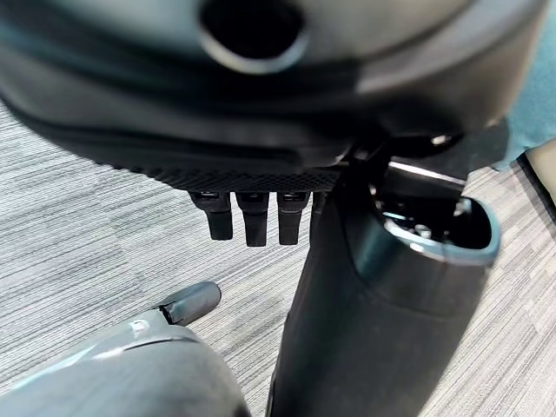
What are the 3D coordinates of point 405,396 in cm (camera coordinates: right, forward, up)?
(3.1, 7.1, -4.8)

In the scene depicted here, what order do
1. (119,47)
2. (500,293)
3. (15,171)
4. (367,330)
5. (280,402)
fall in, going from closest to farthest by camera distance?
(119,47) → (367,330) → (280,402) → (15,171) → (500,293)

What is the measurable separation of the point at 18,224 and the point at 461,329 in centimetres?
70.5

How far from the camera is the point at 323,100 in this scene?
0.050 meters

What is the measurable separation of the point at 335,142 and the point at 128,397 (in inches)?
8.23

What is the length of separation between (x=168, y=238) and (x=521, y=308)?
1160 millimetres

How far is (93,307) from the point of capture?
0.504m

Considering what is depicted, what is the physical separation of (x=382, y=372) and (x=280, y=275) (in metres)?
0.580

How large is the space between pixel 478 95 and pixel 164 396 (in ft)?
0.694

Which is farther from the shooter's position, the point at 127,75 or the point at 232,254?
the point at 232,254

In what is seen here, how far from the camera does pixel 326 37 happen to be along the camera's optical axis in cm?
4.3

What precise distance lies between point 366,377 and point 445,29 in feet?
0.248

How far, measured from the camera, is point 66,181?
1.761 ft

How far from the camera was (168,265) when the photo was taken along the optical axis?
1.833ft

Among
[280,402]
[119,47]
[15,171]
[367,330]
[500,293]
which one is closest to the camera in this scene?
[119,47]

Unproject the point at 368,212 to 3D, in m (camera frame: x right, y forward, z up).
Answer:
(0.018, 0.062, 0.002)

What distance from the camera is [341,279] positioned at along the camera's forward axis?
0.065m

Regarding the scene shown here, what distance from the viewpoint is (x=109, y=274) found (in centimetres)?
52.3

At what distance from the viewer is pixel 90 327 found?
49.5cm

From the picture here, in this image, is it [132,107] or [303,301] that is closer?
[132,107]

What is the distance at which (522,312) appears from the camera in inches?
36.13

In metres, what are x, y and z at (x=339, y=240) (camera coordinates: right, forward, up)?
(0.012, 0.067, -0.005)

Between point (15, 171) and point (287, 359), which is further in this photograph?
point (15, 171)
